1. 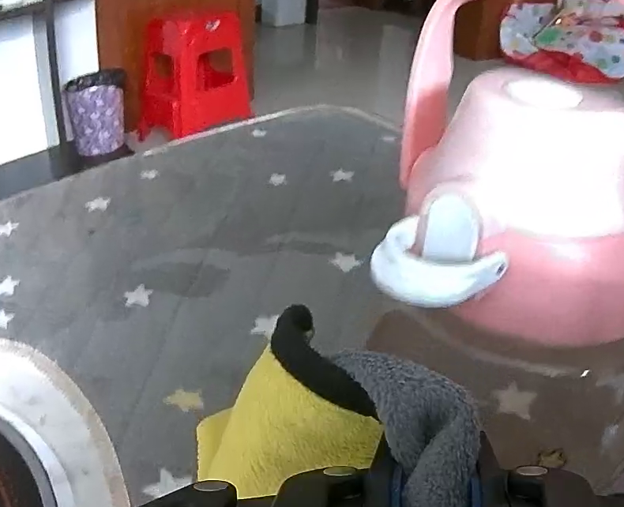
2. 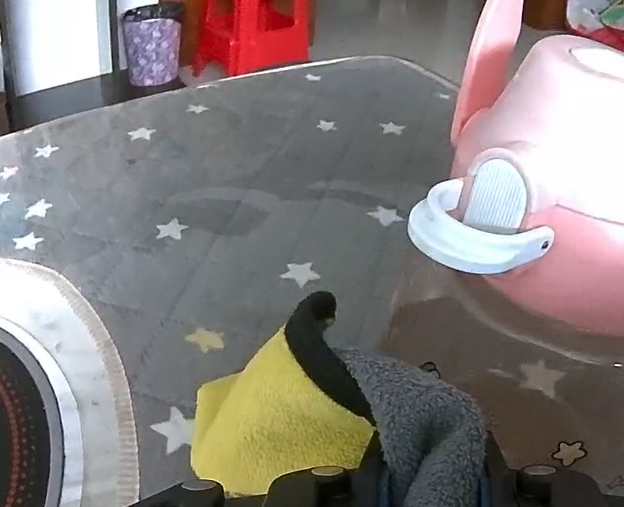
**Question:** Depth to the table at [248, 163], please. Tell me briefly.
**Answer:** The camera is separated from the table at [248, 163] by 49.1cm.

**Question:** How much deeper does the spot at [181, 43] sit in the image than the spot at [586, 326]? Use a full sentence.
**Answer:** The camera's distance to the spot at [181, 43] is greater than its distance to the spot at [586, 326] by 219.5cm.

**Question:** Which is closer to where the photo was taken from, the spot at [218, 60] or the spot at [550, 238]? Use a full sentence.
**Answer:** When the spot at [218, 60] and the spot at [550, 238] are compared by distance to the camera, the closer is the spot at [550, 238].

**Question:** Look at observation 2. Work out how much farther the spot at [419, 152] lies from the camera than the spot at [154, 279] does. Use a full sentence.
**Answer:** Behind the spot at [154, 279], at a greater camera distance, sits the spot at [419, 152], by 14.7cm.

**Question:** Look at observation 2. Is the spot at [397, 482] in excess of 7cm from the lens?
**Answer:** Yes

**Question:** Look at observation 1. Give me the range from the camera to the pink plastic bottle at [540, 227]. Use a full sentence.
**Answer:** As far as I can tell, the pink plastic bottle at [540, 227] is 14.3cm from the camera.

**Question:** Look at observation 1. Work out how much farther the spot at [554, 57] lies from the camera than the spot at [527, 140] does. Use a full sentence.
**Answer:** Compared with the spot at [527, 140], the spot at [554, 57] is farther from the lens by 381.0cm.

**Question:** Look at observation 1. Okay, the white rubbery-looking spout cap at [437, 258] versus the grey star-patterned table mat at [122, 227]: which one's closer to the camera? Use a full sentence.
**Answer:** In the depth comparison of the white rubbery-looking spout cap at [437, 258] and the grey star-patterned table mat at [122, 227], the closer one is the white rubbery-looking spout cap.

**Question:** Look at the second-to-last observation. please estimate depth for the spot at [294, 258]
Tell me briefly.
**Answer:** The spot at [294, 258] appears at a camera distance of 45.1cm.

